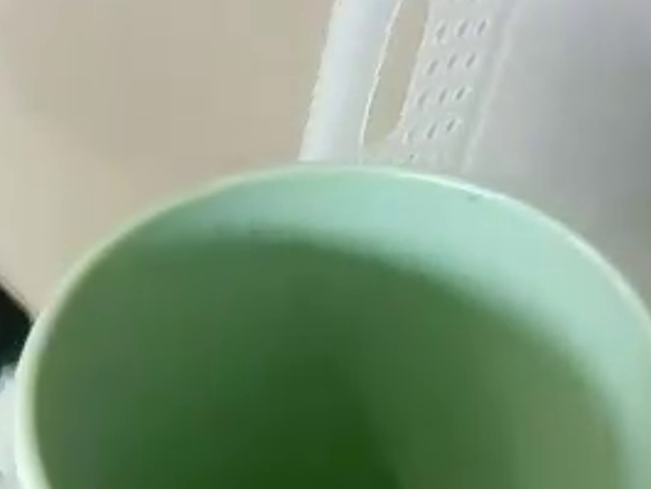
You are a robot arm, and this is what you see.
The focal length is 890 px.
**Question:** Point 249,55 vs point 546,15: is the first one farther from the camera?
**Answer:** Yes

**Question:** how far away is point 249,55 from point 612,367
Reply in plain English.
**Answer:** roughly 29.3 centimeters

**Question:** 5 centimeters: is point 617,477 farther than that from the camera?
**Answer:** Yes

